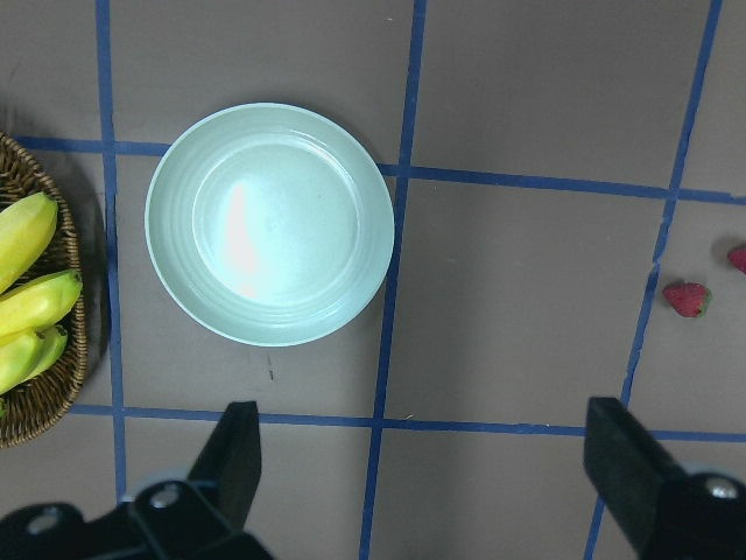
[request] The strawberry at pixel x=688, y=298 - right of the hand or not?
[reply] yes
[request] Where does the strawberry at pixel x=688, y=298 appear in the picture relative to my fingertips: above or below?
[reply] above
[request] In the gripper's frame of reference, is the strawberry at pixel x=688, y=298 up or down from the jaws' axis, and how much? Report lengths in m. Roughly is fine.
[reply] 0.05 metres down
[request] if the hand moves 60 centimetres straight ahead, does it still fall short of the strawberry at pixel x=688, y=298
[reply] no
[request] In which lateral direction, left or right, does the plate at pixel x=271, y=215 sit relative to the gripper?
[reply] left
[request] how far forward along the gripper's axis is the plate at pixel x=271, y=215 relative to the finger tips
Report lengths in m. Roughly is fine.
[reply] around 0.31 metres
